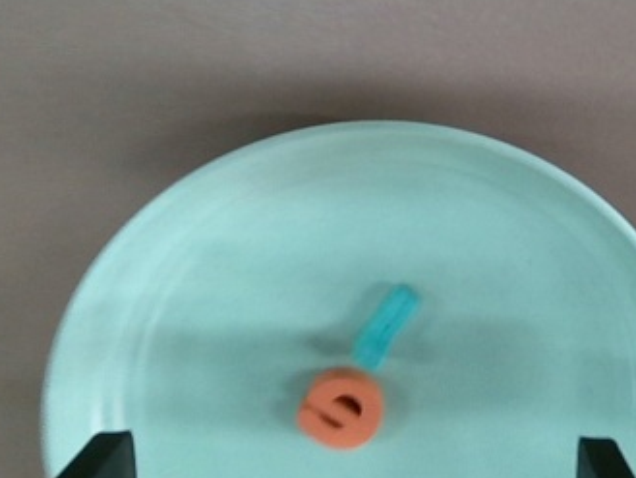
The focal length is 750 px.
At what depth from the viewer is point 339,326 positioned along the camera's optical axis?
24.1 cm

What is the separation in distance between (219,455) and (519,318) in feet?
0.355

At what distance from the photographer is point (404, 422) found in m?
0.250

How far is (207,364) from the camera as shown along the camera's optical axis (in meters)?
0.248

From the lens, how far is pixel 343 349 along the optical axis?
0.244 metres

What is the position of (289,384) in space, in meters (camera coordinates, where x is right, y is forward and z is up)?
(-0.009, 0.248, -0.046)

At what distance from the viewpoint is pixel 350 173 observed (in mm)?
222

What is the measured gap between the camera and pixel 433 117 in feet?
0.735

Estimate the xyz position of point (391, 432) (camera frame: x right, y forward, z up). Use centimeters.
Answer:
(2.5, 25.1, -6.4)

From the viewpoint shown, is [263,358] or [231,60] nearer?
[231,60]

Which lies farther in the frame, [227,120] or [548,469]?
[548,469]

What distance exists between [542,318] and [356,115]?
8.7cm

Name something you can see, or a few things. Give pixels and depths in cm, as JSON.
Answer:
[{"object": "green plate", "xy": [563, 277], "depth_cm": 22.9}]

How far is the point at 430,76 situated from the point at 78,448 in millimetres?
154

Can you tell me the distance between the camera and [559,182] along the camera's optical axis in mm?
203

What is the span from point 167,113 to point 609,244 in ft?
0.453

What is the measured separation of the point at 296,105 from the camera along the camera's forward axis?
226 mm
